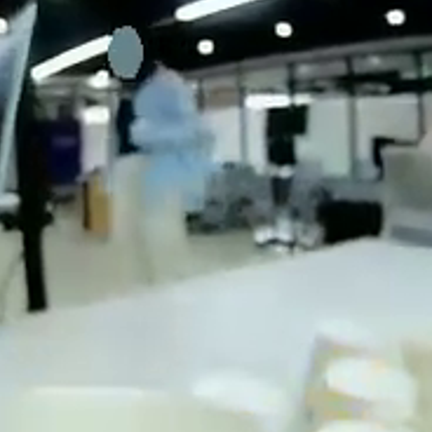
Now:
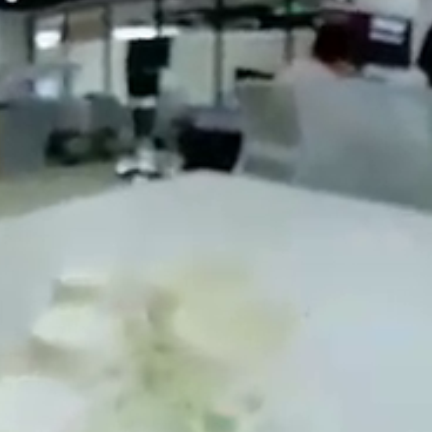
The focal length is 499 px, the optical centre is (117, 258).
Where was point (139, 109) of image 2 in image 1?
[277, 178]
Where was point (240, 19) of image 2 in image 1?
[369, 85]
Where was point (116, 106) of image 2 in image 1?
[253, 175]
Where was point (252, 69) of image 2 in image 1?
[386, 136]
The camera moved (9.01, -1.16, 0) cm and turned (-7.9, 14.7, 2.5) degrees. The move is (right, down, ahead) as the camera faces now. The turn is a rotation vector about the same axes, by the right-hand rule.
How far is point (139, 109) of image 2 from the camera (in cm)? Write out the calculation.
Match in image 1: (277, 178)
Lens distortion: too large to triangulate
Estimated depth ≈ 492.4 cm
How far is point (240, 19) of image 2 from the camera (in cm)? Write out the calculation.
Match in image 1: (369, 85)
Lens distortion: too large to triangulate
Estimated depth ≈ 493.1 cm
